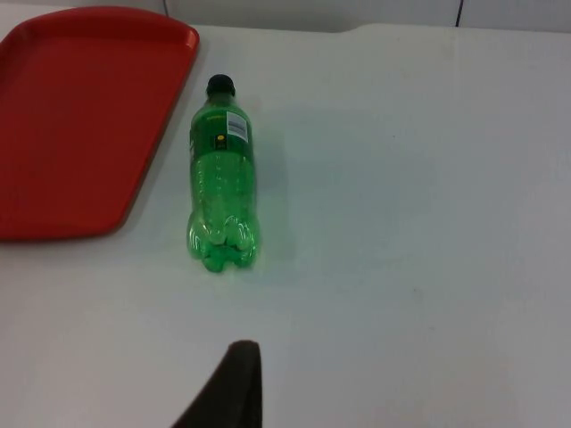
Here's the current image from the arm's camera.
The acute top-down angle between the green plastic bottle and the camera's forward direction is 0 degrees.
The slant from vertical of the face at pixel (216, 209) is 60 degrees.
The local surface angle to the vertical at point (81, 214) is 89 degrees.
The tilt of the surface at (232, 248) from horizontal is 58 degrees.
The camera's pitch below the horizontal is 48 degrees.
